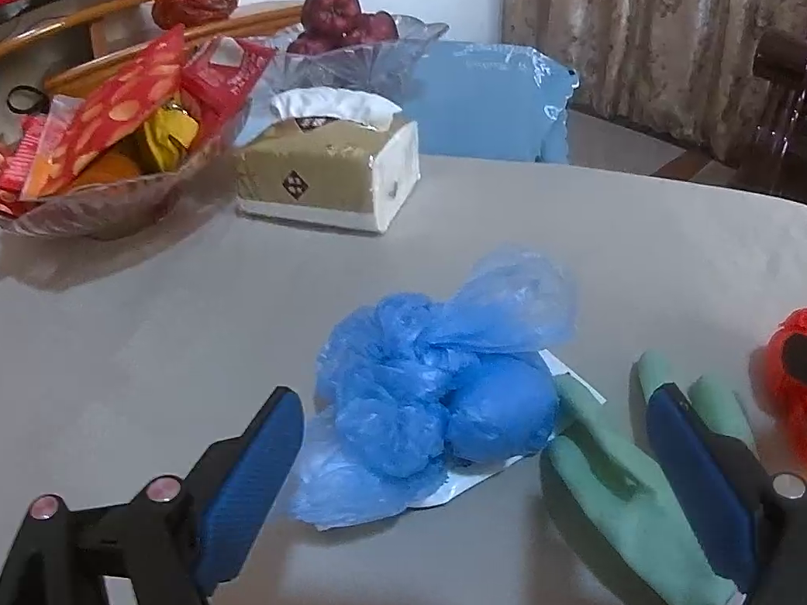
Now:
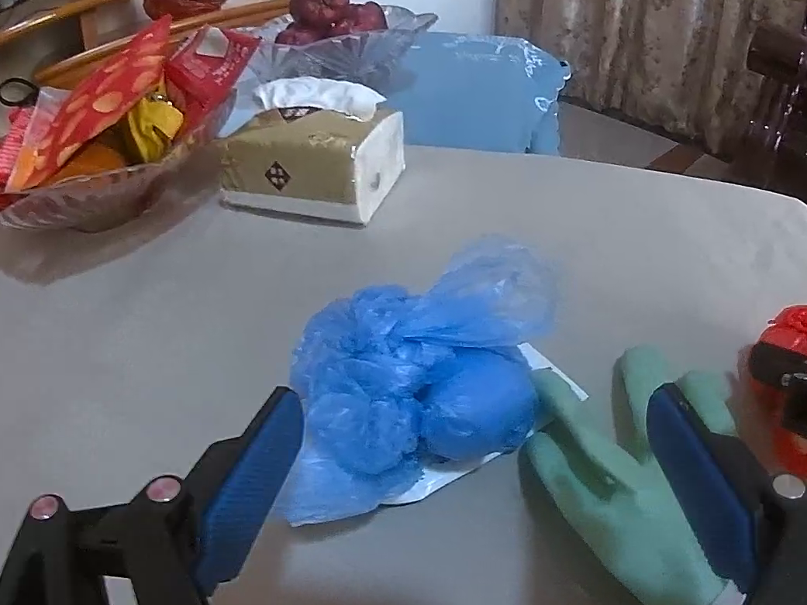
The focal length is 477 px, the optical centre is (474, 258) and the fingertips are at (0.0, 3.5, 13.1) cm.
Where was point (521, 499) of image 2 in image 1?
[542, 500]
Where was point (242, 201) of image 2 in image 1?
[258, 210]
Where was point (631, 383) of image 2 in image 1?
[647, 387]
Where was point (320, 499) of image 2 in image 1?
[349, 502]
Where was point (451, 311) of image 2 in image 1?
[474, 318]
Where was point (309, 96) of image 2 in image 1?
[326, 106]
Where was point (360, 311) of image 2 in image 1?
[385, 318]
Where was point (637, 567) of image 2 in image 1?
[659, 565]
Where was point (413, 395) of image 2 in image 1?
[439, 400]
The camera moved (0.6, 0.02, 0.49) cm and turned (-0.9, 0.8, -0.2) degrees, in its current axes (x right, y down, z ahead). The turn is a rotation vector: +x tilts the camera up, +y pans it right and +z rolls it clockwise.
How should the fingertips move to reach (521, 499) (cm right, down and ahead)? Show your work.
Match in image 1: (542, 500)
Lens distortion: too large to triangulate
Estimated depth ≈ 16.2 cm
Right of the camera ≈ 1.8 cm
Down from the camera ≈ 9.1 cm
Offset = (right, down, depth) - fingertips = (1.8, 9.1, 16.2) - (0.0, 3.5, 13.1) = (1.8, 5.6, 3.1) cm
Between the fingers? no
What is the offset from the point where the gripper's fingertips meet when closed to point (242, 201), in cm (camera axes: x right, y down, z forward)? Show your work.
Match in image 1: (258, 210)
Lens distortion: too large to triangulate
Estimated depth ≈ 30.7 cm
Right of the camera ≈ -16.4 cm
Down from the camera ≈ -4.0 cm
Offset = (right, down, depth) - fingertips = (-16.4, -4.0, 30.7) - (0.0, 3.5, 13.1) = (-16.4, -7.5, 17.6) cm
Between the fingers? no
